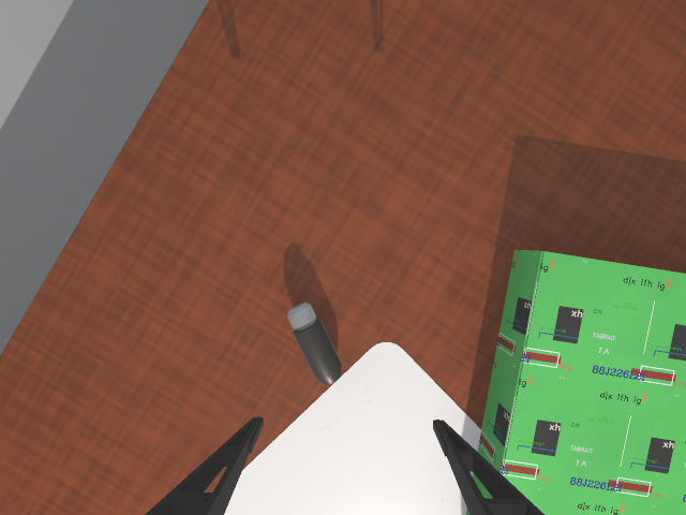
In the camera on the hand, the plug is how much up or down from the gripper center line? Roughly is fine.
Up 15 millimeters.

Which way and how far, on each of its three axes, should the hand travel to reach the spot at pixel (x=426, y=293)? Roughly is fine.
Right 52 millimeters, up 42 millimeters, forward 79 millimeters.

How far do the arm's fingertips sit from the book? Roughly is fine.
150 millimeters.

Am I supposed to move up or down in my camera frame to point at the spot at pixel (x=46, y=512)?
Down.

